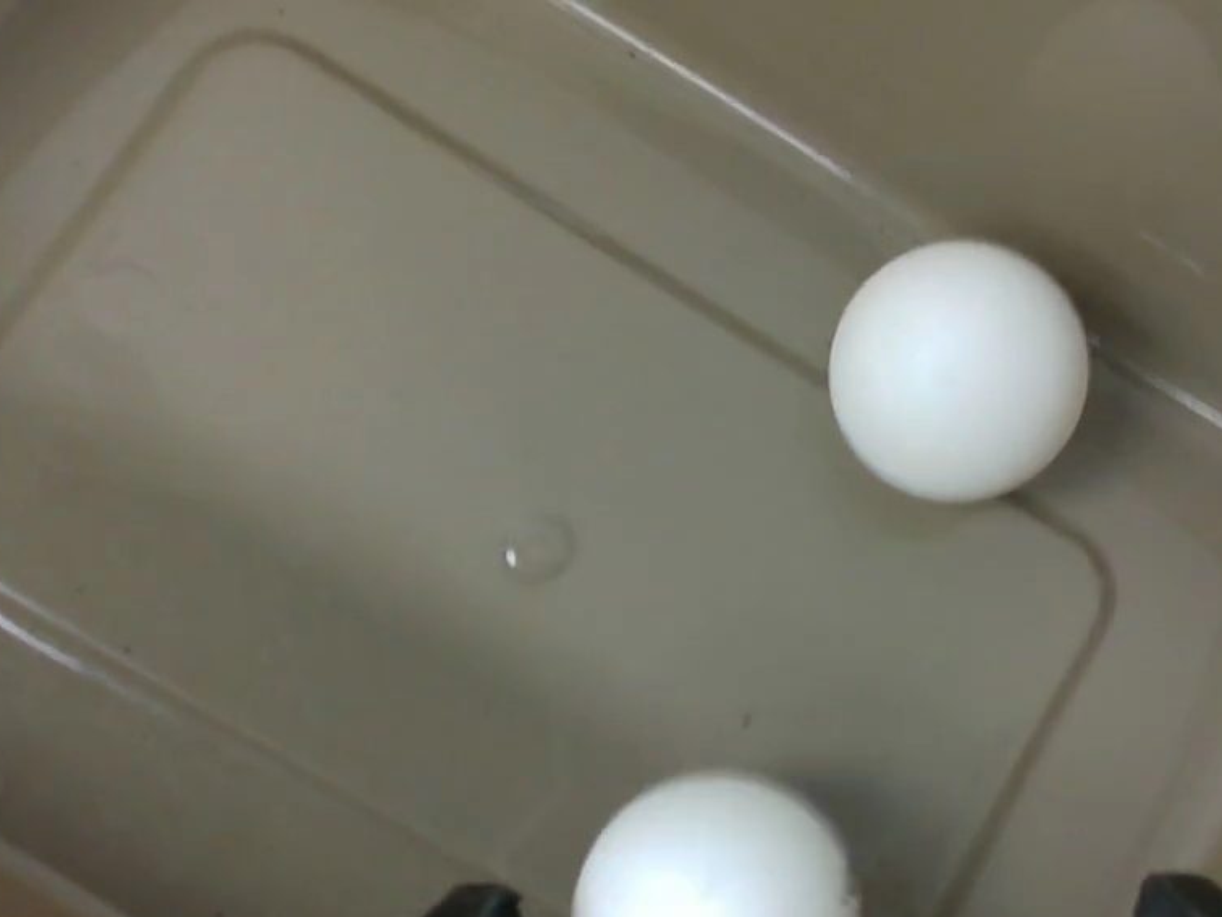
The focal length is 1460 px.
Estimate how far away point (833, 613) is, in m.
0.243
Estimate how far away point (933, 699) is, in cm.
24.4
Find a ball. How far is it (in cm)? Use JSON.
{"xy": [964, 345], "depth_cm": 21.8}
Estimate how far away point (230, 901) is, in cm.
22.0
